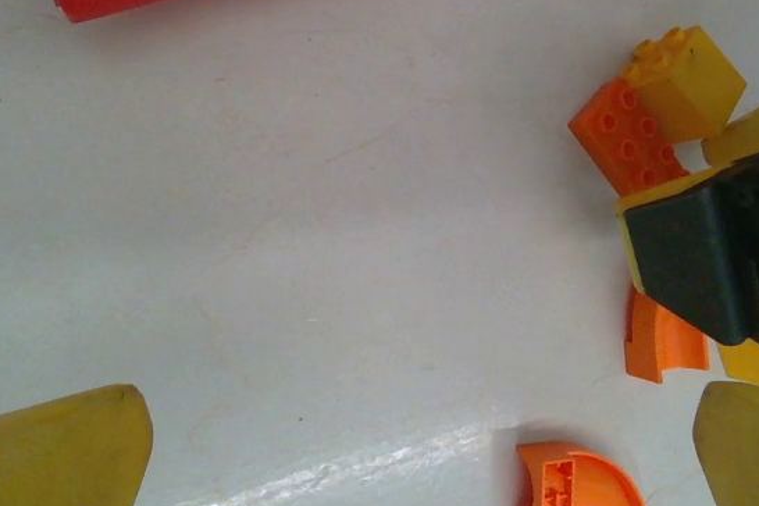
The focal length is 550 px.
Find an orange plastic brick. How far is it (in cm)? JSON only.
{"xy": [613, 127], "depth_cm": 23.7}
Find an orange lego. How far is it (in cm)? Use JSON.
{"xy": [663, 342], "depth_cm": 24.3}
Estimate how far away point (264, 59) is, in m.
0.192
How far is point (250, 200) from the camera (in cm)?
18.8
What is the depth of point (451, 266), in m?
0.217
